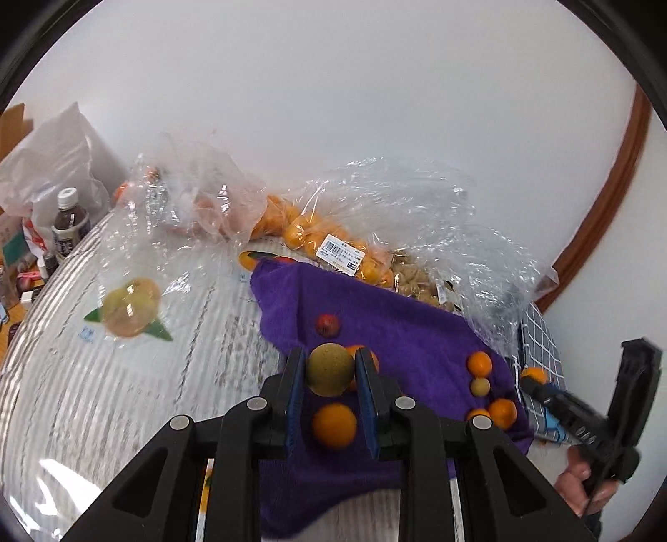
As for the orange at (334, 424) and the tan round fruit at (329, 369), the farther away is the orange.
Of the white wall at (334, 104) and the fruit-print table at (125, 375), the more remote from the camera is the white wall.
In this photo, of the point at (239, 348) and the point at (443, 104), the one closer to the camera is the point at (239, 348).
